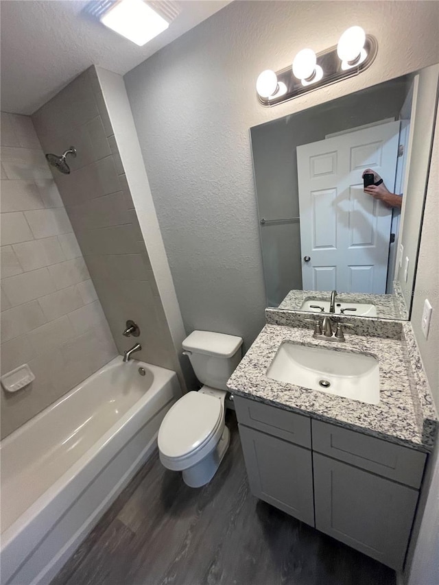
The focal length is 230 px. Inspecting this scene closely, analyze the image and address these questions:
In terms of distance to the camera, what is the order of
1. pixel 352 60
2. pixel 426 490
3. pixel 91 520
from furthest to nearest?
pixel 91 520 → pixel 352 60 → pixel 426 490

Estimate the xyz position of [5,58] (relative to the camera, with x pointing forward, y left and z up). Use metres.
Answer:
(1.01, 0.93, 1.01)

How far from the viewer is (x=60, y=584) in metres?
1.11

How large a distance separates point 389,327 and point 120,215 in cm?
158

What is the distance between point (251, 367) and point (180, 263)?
86 cm

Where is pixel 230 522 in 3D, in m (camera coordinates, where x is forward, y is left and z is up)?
(1.23, -0.06, -1.21)

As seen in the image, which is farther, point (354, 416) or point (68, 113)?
point (68, 113)

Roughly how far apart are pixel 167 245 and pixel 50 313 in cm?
98

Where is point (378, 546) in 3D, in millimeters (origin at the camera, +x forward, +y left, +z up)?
(898, -611, -973)

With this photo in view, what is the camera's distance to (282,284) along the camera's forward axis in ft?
4.26

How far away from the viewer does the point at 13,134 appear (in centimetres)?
144

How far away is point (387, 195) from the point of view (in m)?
0.96

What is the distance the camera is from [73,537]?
122 centimetres

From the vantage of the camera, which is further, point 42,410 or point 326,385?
point 42,410

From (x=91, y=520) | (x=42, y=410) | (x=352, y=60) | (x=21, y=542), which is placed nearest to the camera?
(x=352, y=60)

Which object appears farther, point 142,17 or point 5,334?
point 5,334

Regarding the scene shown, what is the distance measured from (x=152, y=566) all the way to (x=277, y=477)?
0.76 meters

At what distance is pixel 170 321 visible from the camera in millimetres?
1684

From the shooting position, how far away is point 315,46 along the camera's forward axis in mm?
860

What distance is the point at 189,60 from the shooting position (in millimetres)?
1097

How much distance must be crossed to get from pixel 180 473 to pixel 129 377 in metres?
0.85

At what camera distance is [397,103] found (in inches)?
33.1

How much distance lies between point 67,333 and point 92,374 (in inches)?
16.7
